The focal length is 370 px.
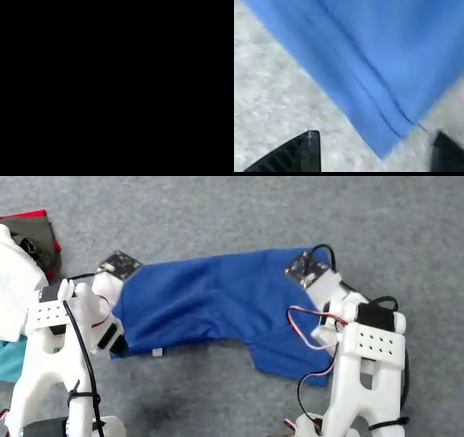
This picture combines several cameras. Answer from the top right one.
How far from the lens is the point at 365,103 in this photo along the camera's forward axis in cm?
15.7

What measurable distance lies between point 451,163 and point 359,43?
0.060m

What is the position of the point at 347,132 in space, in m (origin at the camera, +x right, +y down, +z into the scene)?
(-0.001, 0.020, 0.163)

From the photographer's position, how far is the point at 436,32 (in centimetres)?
14.4

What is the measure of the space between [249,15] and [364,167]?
0.083m

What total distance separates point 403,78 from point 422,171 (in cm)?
4.6

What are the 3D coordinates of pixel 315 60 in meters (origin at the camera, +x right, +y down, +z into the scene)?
(-0.013, -0.010, 0.150)

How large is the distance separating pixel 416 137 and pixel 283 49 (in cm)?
6.9

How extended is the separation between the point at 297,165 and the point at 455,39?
0.257 ft

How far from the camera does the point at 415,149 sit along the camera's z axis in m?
0.166

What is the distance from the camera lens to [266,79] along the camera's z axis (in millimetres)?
154

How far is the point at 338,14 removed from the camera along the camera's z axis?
143 mm

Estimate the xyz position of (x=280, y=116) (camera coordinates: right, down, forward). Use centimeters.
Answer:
(-3.0, 1.3, 16.1)

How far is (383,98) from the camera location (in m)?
0.155

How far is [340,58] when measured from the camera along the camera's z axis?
150 mm

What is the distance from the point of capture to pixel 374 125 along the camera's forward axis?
0.526ft

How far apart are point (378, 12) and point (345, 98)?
38 mm

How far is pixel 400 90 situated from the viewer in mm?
154
